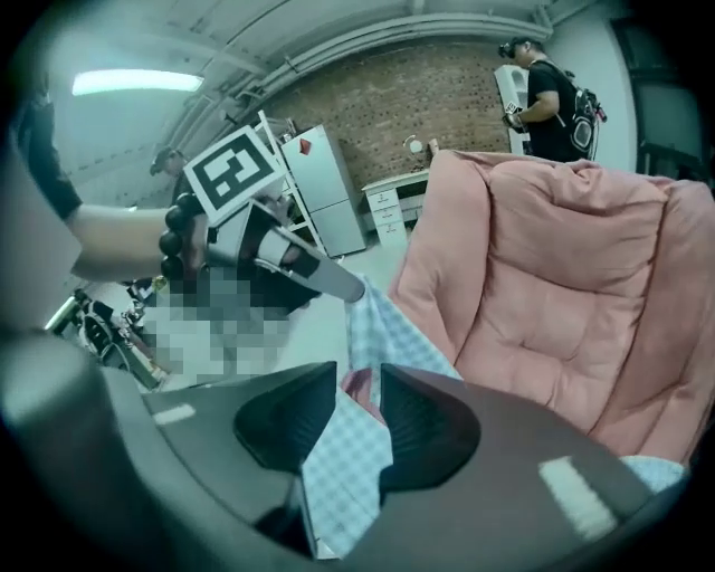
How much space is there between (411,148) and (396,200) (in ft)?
2.148

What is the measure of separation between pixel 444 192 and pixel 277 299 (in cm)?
33.2

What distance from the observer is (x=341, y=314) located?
135.6cm

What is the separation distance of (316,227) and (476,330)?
2010 millimetres

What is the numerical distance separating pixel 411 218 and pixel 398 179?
0.692 metres

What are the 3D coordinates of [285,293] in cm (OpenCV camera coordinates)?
(-7.9, 1.3, 16.3)

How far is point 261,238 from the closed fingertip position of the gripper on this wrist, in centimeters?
10.8

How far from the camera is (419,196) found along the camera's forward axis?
6.585 feet

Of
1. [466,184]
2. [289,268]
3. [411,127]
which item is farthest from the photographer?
[411,127]

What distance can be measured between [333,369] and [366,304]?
0.080 m

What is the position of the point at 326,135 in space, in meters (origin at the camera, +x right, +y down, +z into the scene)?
(-0.364, -1.479, 1.383)

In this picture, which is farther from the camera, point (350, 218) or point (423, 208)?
point (350, 218)

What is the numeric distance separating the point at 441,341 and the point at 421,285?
0.387 feet

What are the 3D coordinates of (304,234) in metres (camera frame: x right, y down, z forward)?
(-0.846, -0.677, 2.329)

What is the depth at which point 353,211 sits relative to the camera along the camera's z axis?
6.046ft

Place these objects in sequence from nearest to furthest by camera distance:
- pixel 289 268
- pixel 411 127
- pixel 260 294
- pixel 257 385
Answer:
pixel 257 385 → pixel 289 268 → pixel 260 294 → pixel 411 127

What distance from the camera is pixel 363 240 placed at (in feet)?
6.677

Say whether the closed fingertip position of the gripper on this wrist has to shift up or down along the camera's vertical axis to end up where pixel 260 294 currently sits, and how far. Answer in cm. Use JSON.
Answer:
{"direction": "up", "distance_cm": 4.0}

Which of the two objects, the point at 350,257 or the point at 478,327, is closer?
the point at 478,327

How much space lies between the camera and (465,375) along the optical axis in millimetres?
303

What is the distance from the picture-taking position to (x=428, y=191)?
0.993ft

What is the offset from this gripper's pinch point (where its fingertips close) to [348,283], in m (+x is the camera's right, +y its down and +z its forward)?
(-0.006, -0.051, 0.042)

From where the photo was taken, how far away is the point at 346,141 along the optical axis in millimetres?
1824

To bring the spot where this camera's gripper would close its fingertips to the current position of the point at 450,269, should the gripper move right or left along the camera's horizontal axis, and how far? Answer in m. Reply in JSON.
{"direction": "right", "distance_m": 0.165}

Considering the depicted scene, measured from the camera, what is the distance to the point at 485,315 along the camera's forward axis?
29.8 centimetres

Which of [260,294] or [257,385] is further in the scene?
[260,294]

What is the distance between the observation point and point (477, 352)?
299 millimetres
